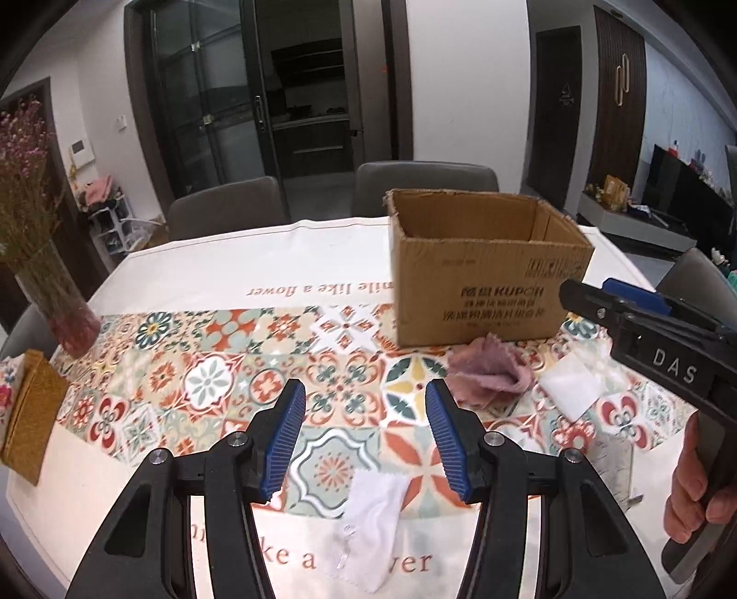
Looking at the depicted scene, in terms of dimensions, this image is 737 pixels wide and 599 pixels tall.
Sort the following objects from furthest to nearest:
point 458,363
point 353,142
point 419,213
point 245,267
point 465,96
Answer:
point 353,142 → point 465,96 → point 245,267 → point 419,213 → point 458,363

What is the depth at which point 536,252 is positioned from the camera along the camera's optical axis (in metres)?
0.240

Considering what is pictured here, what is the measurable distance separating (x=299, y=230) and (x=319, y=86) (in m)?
3.190

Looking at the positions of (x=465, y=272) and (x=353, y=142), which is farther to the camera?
(x=353, y=142)

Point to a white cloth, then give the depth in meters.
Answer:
(372, 529), 0.191 meters

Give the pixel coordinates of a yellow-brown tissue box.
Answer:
[32,419]

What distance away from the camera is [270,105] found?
268.6 cm

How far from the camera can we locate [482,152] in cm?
113.8

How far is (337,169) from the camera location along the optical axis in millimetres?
2996

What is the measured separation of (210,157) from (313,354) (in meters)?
1.583

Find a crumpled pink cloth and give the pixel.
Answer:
(489, 375)

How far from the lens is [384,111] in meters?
1.154

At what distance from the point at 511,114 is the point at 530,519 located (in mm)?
1491

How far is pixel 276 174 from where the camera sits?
1.369 metres

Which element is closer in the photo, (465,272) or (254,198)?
(465,272)

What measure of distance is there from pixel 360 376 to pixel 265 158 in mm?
1432

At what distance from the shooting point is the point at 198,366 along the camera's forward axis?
34.3 centimetres

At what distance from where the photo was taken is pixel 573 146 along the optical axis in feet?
5.858

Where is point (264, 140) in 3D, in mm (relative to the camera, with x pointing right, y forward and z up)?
(-528, 1220, 906)

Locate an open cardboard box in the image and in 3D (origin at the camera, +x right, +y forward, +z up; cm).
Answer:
[489, 276], at (12.5, 26.4, 3.7)

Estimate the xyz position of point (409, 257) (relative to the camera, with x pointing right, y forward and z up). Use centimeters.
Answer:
(4.1, 25.5, 5.1)
